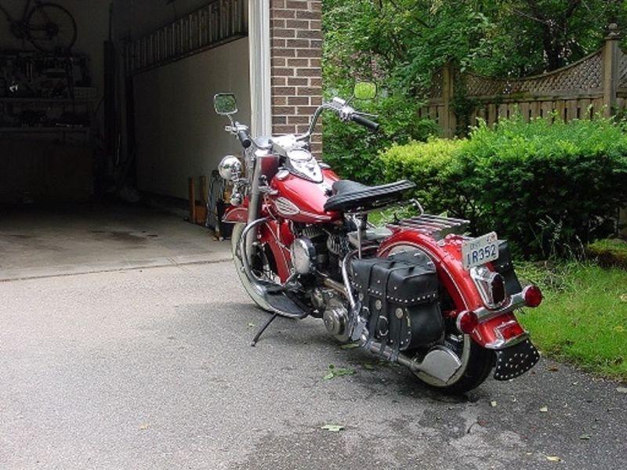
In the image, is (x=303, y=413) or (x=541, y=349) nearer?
(x=303, y=413)

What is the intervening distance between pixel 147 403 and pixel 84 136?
1138 cm

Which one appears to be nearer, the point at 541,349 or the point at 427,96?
the point at 541,349

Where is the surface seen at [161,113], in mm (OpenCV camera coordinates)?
(-2300, -1827, 12438)

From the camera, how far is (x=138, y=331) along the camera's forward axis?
17.7ft

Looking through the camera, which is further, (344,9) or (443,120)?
(344,9)

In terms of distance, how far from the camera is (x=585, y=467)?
3.40 meters

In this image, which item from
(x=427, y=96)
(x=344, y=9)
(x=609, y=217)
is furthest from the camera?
(x=344, y=9)

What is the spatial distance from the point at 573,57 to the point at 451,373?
7.32 metres

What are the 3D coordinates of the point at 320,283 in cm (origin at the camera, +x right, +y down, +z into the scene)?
(4, 28, 485)

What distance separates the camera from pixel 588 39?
1003cm

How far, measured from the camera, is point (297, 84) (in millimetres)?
7457

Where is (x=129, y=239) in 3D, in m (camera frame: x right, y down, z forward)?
(-2.04, 0.05, 9.16)

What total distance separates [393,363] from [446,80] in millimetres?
6484

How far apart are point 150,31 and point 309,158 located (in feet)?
27.7

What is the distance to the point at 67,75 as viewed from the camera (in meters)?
14.5

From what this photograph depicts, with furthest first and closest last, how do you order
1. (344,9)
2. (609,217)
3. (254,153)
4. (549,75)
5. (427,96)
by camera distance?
(344,9)
(427,96)
(549,75)
(609,217)
(254,153)

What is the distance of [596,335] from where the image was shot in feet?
16.1

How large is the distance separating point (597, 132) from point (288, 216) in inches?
116

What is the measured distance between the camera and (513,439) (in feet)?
12.1

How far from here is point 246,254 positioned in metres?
5.50

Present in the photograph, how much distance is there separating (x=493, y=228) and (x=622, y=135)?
127 centimetres

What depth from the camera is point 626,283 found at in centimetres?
594
